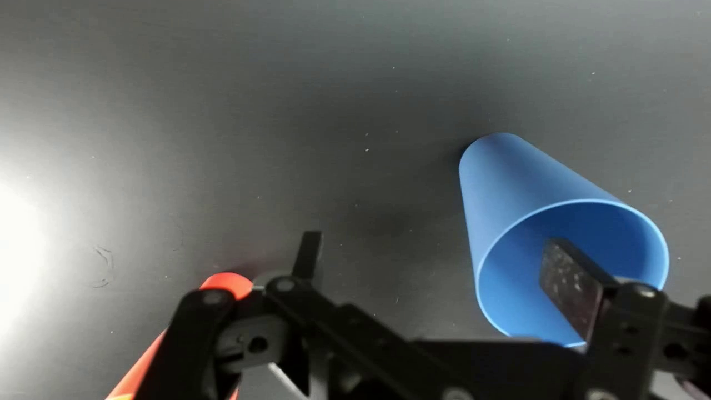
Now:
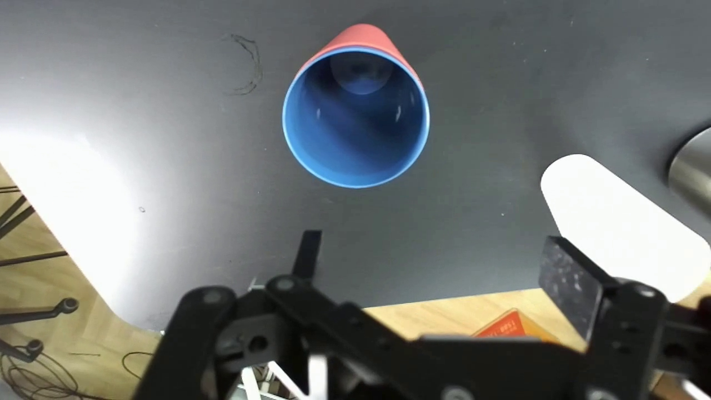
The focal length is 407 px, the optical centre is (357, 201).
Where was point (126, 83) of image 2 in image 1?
out of view
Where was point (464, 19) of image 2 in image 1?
hidden
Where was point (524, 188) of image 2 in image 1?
out of view
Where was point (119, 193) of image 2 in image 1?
out of view
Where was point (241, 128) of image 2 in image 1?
[88, 309]
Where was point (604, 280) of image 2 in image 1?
on the gripper
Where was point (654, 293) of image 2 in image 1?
on the gripper
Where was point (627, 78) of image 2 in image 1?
hidden
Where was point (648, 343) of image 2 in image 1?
on the gripper
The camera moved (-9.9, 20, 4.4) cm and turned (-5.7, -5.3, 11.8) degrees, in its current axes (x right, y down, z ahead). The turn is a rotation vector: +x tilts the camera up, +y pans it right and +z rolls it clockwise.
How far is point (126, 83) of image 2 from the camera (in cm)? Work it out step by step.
Same point in image 1: out of view, so can't triangulate
Estimated depth ≈ 40.6 cm
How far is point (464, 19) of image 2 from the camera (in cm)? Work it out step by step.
Same point in image 1: hidden, so can't triangulate
Estimated depth ≈ 36.3 cm
